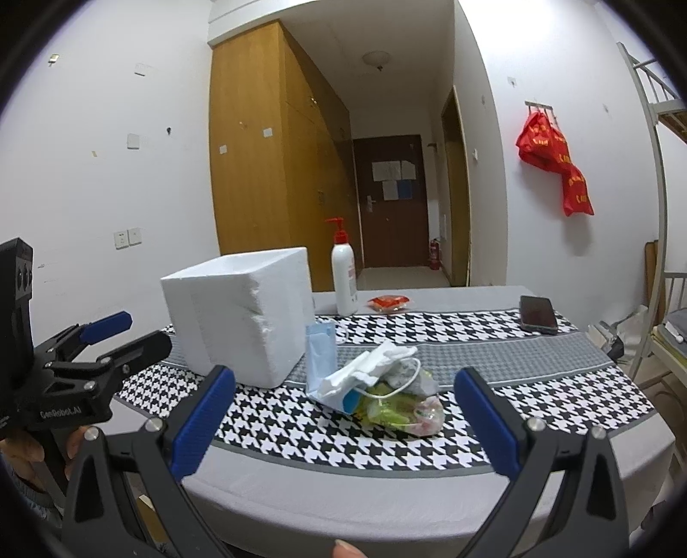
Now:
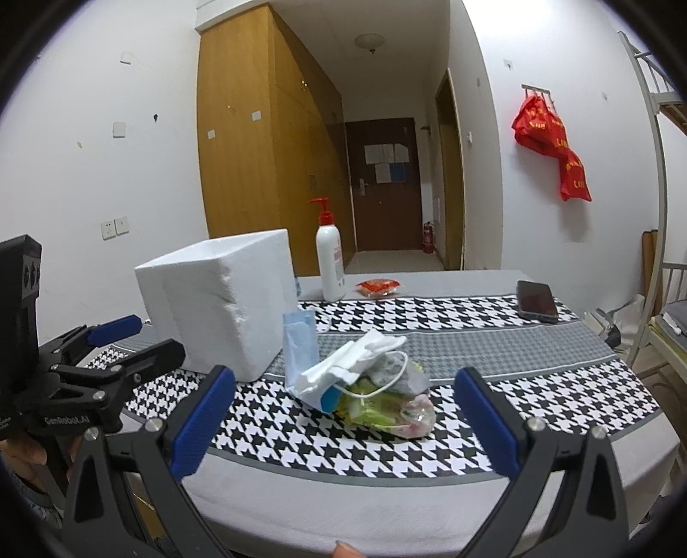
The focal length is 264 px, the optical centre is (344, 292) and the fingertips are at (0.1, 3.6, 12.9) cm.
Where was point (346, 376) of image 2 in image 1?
[367, 379]
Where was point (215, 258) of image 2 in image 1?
[245, 273]
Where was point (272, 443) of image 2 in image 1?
[295, 442]
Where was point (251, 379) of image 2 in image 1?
[273, 386]
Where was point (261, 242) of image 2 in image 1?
[286, 259]
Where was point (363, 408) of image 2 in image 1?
[380, 408]
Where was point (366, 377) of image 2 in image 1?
[383, 381]
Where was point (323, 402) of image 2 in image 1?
[345, 403]
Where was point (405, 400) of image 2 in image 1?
[417, 401]
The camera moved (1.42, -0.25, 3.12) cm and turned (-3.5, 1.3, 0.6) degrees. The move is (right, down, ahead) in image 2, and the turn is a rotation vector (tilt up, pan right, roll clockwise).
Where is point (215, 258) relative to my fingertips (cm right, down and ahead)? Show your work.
Match in image 1: (245, 273)
Lens distortion: too large to triangulate
Depth by eye ≈ 24.3 cm
Right of the camera ≈ -13.1 cm
Down from the camera ≈ -3.4 cm
Offset = (right, down, depth) - fingertips = (-13.1, -3.4, 24.3) - (0.1, 3.6, 12.9) = (-13.2, -7.0, 11.4) cm
If I closed now, would that point be between the fingertips? no
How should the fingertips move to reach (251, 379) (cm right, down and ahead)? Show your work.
Match in image 1: (273, 386)
Lens distortion: too large to triangulate
Depth by eye ≈ 29.8 cm
Right of the camera ≈ -11.4 cm
Down from the camera ≈ 10.8 cm
Offset = (right, down, depth) - fingertips = (-11.4, 10.8, 29.8) - (0.1, 3.6, 12.9) = (-11.5, 7.2, 16.9) cm
If I closed now, would that point be between the fingertips? no
